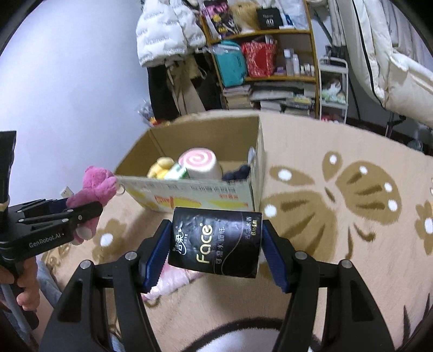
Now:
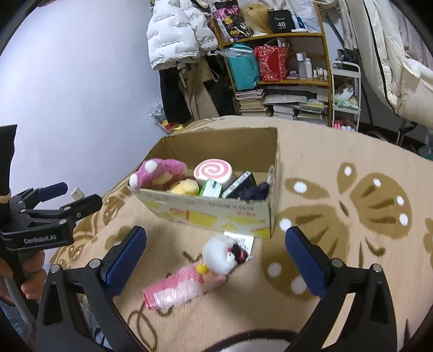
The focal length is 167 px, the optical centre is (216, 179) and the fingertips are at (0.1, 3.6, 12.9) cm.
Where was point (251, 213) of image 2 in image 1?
[234, 195]
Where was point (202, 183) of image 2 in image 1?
[186, 172]
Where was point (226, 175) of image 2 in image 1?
[210, 164]
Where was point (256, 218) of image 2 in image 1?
[239, 201]
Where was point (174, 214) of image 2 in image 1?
[159, 202]
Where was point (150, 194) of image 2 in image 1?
[135, 182]
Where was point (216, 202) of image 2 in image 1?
[197, 185]
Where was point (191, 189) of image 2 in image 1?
[175, 177]
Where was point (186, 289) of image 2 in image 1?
[172, 278]
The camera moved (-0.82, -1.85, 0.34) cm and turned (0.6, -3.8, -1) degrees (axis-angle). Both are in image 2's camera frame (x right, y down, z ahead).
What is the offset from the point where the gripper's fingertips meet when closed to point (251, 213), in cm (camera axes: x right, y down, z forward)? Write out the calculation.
Match in image 1: (234, 195)
Lens distortion: small
Without the rotation = (234, 195) rotated by (-0.6, 3.8, 1) degrees = (245, 197)
Shift in y = 197 - 213 = -16 px
Pixels from centre = 197 - 179 = 18 px
Depth = (focal length × move down - pixels from centre × move ahead) / shift = (167 × (-1.85) - 18 × 0.34) / (-16) = (-308.95 - 6.12) / (-16) = -315.07 / (-16) = 19.7 cm
Right of the camera ≈ 4.3 cm
Down from the camera ≈ 4.1 cm
Offset = (right, down, depth) - fingertips = (4.3, 4.1, 19.7) - (0.1, 3.6, 12.9) = (4.2, 0.5, 6.8) cm
Between the fingers? no
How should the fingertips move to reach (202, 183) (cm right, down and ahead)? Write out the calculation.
Match in image 1: (186, 172)
Lens distortion: small
Without the rotation = (186, 172) rotated by (-0.6, 3.8, 1) degrees = (197, 173)
Shift in y = 173 - 183 = -10 px
Pixels from centre = 173 - 179 = -6 px
Depth = (focal length × move down - pixels from centre × move ahead) / shift = (167 × (-1.85) - (-6) × 0.34) / (-10) = (-308.95 - (-2.04)) / (-10) = -306.91 / (-10) = 30.7 cm
Right of the camera = (x - centre x) × depth / focal length = (202 - 216) × 30.7 / 167 = -2.6 cm
Down from the camera = (y - centre y) × depth / focal length = (183 - 179) × 30.7 / 167 = 0.7 cm
Offset = (right, down, depth) - fingertips = (-2.6, 0.7, 30.7) - (0.1, 3.6, 12.9) = (-2.7, -2.9, 17.8) cm
Between the fingers? no
